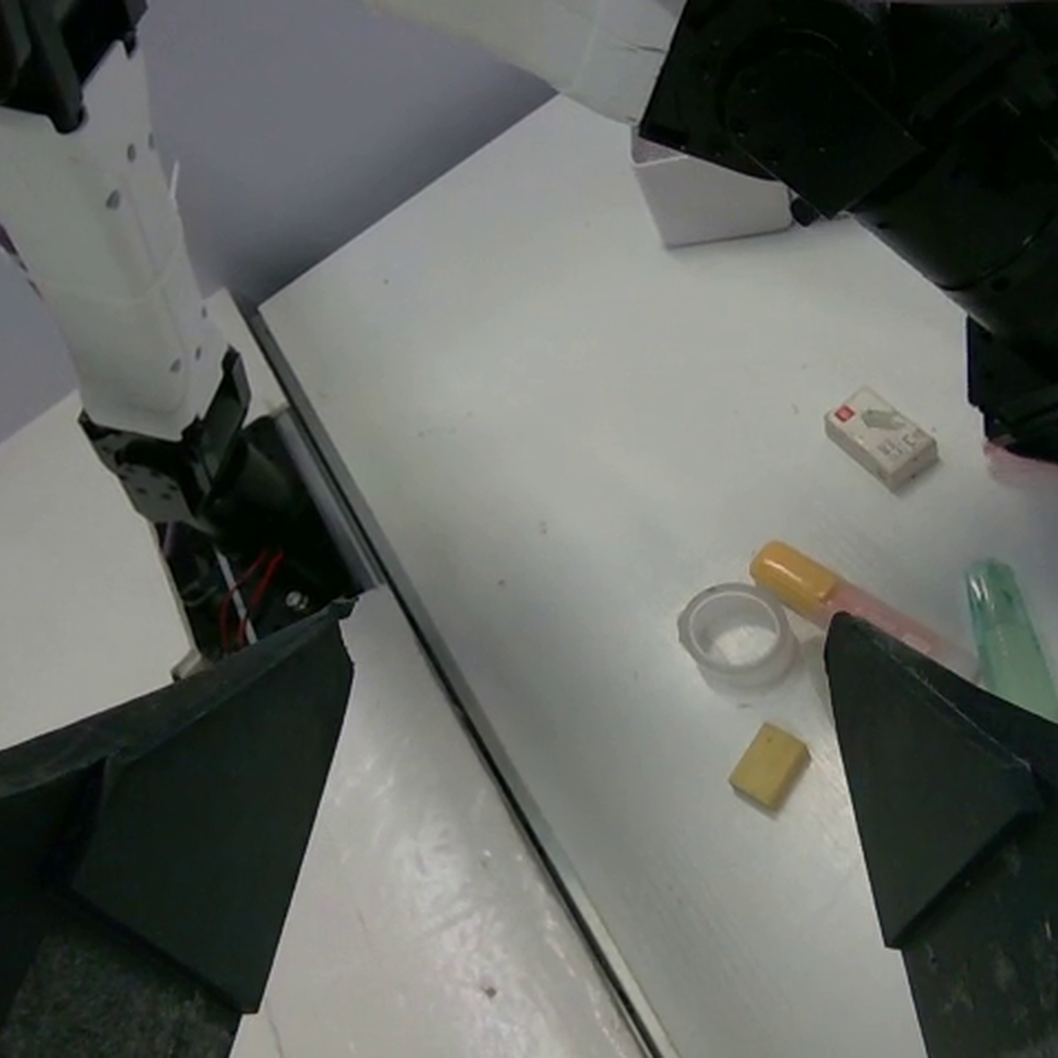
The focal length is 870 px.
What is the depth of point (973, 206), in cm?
26.3
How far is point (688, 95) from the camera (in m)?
0.24
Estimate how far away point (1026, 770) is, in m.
0.08
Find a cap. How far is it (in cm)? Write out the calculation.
Pixel: (783, 571)
Edges: (757, 557), (825, 598)
Size in the image = sqrt((825 - 757)^2 + (598 - 557)^2) = 79 px
Real size: about 4.0 cm
Distance from the camera = focal length * real size / size in the image = 870 * 4.0 / 79 = 44.1 cm
